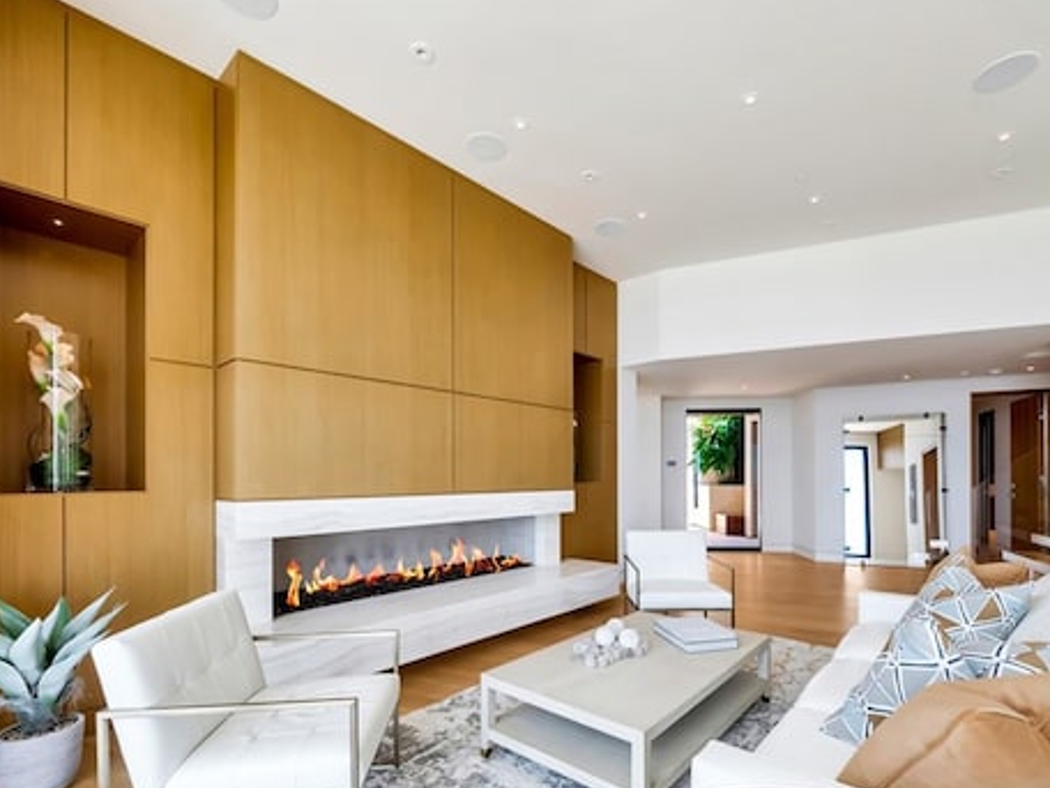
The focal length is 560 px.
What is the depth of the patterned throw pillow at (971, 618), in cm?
194.3
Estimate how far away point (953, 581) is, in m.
2.37
